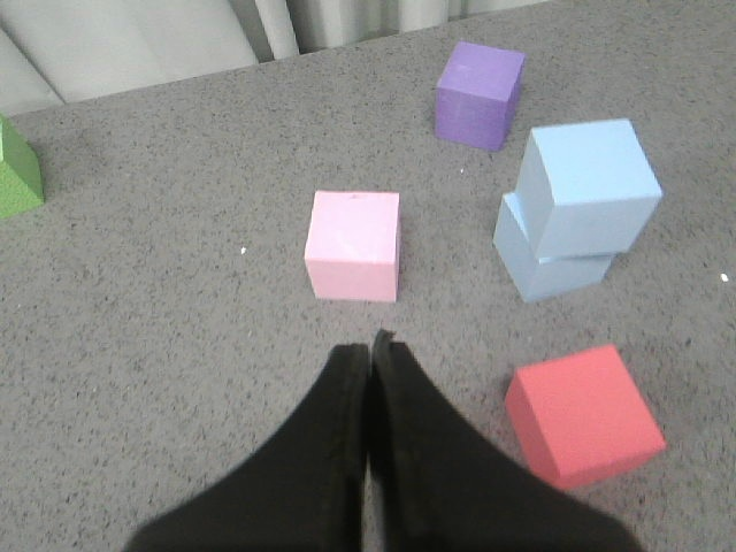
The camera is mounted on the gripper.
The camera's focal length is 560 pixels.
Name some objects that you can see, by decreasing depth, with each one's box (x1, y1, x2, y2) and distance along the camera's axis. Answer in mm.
- green cube: [0, 115, 44, 218]; 474 mm
- purple cube: [435, 41, 526, 151]; 451 mm
- light blue cube: [493, 193, 614, 302]; 387 mm
- pink cube: [305, 191, 400, 302]; 381 mm
- light blue cube: [515, 120, 662, 259]; 318 mm
- pink cube: [506, 345, 666, 489]; 310 mm

